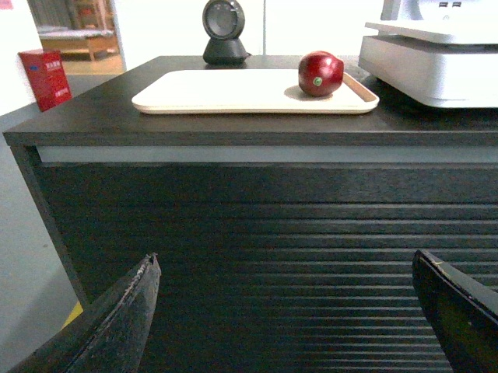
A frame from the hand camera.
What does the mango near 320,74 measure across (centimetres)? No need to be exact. 6 cm.
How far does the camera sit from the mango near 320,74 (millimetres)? 402 mm.
